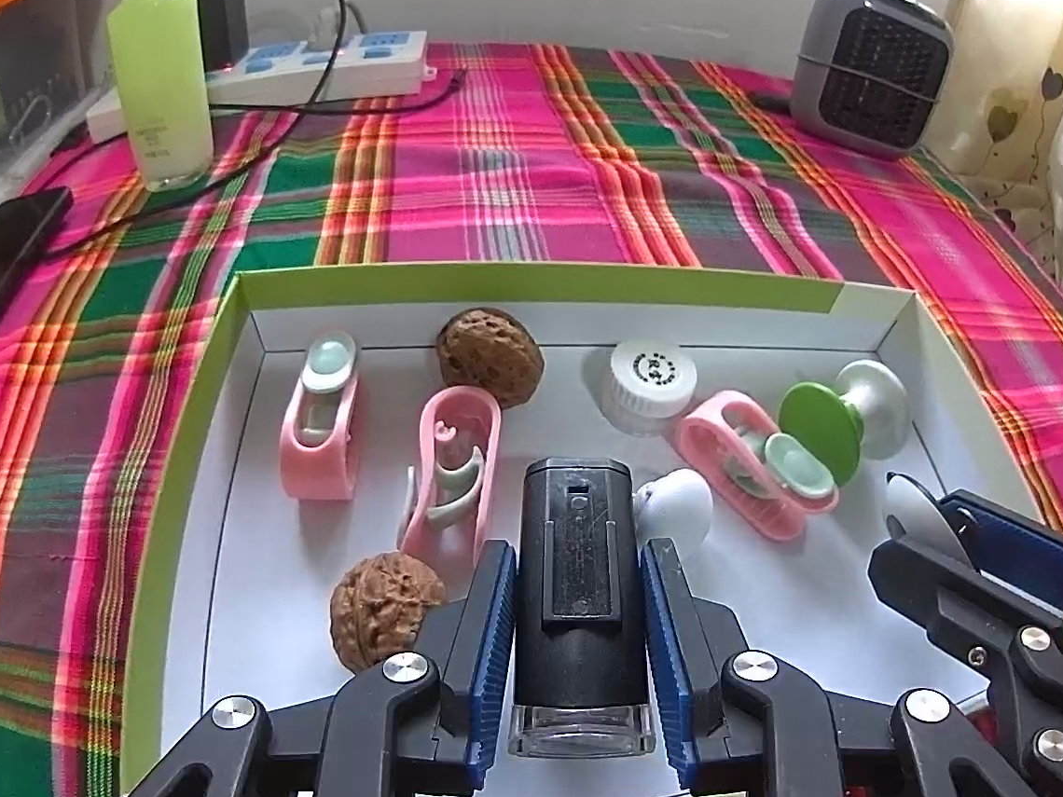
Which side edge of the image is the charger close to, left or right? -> left
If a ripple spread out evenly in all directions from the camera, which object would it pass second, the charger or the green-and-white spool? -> the charger
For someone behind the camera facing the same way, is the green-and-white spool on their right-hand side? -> yes
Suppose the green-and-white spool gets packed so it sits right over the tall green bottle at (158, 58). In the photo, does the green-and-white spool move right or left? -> left
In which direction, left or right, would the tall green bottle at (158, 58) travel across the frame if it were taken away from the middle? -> left
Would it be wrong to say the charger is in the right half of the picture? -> yes
